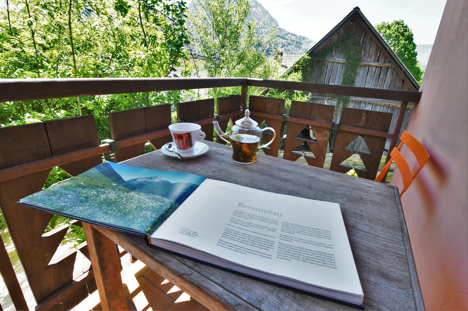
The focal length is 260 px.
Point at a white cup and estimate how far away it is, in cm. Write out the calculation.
Pixel: (185, 136)
Edge pixels: (171, 134), (204, 137)
Size in the image = √((204 - 171)² + (137 - 134)²) = 33 px
Real size ≈ 9.8 cm
Depth = focal length · real size / size in the image = 260 · 9.8 / 33 = 77.2 cm
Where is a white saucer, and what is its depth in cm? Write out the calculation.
Pixel: (187, 155)
Edge pixels: (161, 151), (207, 150)
Size in the image = √((207 - 161)² + (151 - 150)²) = 46 px
Real size ≈ 14.0 cm
Depth = focal length · real size / size in the image = 260 · 14.0 / 46 = 79.1 cm
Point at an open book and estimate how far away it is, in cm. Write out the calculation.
Pixel: (217, 225)
Edge pixels: (23, 199), (353, 260)
Size in the image = √((353 - 23)² + (260 - 199)²) = 336 px
Real size ≈ 59.3 cm
Depth = focal length · real size / size in the image = 260 · 59.3 / 336 = 45.9 cm
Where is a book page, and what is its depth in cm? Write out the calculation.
Pixel: (266, 233)
Edge pixels: (178, 209), (352, 257)
Size in the image = √((352 - 178)² + (257 - 209)²) = 180 px
Real size ≈ 30.5 cm
Depth = focal length · real size / size in the image = 260 · 30.5 / 180 = 44.1 cm
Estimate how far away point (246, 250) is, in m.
0.413
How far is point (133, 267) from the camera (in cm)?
108.0
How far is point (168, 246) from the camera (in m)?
0.430
